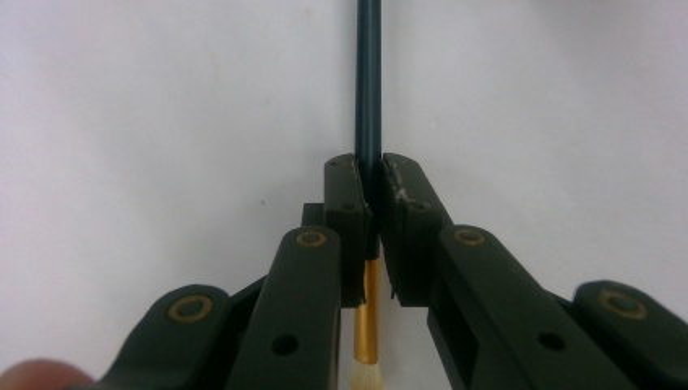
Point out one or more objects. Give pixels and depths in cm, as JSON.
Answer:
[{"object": "dark green paintbrush", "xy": [369, 90], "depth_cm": 10.2}]

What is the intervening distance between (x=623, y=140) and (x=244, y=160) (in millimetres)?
124

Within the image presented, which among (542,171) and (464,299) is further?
(542,171)

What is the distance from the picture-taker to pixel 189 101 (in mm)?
113

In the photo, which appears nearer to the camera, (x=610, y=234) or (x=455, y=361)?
(x=455, y=361)

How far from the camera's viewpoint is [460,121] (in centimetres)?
11.3

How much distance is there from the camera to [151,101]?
0.113m

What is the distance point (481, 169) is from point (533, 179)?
0.017 meters

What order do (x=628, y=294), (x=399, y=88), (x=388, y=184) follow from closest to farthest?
(x=628, y=294)
(x=388, y=184)
(x=399, y=88)

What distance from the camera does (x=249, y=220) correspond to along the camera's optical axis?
11.7cm

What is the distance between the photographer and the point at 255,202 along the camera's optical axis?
0.116 meters

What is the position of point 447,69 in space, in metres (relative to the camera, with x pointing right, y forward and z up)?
(0.033, 0.112, 0.040)

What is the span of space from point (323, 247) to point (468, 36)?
0.085 meters

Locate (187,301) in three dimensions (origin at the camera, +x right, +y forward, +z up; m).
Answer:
(-0.027, 0.060, -0.018)

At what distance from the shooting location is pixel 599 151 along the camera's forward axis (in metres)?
0.114

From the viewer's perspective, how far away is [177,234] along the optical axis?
0.385 feet

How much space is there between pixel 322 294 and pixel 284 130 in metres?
0.069

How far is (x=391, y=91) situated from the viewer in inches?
4.44
